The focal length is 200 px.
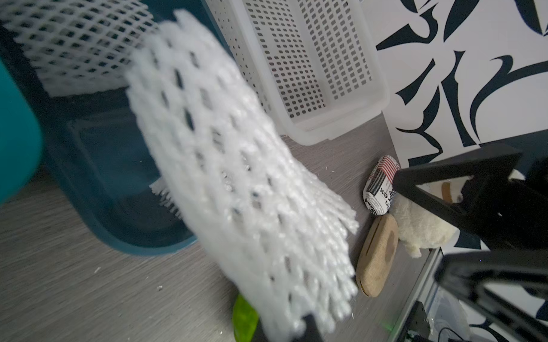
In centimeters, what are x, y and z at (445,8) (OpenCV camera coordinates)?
(39.9, -35.3, 44.2)

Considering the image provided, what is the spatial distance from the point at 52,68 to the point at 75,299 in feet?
0.551

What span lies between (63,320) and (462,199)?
32.1 cm

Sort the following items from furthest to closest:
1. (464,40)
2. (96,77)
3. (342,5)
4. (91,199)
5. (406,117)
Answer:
(406,117) → (464,40) → (342,5) → (96,77) → (91,199)

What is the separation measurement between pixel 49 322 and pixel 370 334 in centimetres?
43.3

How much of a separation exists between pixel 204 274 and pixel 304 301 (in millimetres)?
192

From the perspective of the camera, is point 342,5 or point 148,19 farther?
point 342,5

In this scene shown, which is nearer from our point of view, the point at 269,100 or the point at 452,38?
the point at 269,100

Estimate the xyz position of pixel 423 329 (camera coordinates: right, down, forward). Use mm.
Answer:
(333, 332, 444)

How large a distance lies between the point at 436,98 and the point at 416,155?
0.504ft

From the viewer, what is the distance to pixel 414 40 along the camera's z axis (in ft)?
1.645

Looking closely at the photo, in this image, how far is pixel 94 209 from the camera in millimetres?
143

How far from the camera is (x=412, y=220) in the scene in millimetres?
419

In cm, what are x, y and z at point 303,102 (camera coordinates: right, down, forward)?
(5.4, -11.6, 35.9)

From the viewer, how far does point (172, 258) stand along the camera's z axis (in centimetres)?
21.2

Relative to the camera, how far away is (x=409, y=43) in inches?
20.14

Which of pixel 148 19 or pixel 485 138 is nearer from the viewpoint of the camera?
pixel 148 19

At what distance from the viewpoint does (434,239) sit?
1.314ft

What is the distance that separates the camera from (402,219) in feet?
1.411

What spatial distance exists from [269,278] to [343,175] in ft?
1.184

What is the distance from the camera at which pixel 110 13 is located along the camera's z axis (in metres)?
0.159

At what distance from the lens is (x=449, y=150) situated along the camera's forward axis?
518mm

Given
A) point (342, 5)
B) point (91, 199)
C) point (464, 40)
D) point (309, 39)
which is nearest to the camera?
point (91, 199)
